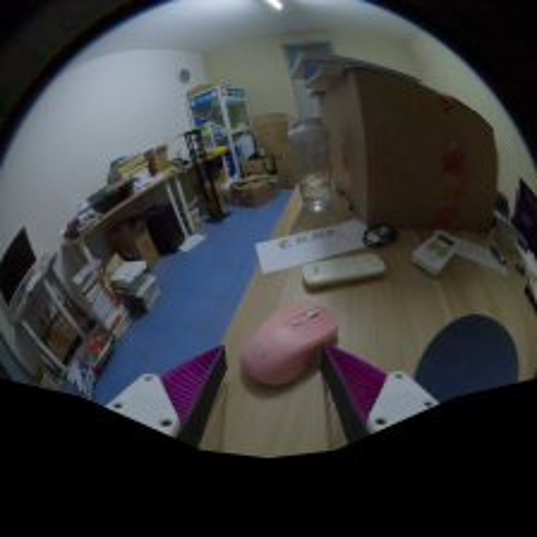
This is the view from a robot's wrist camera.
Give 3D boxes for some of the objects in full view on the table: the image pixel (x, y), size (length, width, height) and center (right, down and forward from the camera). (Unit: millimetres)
1. pink computer mouse: [288, 341]; [96, 55, 44]; [21, 75, 195] mm

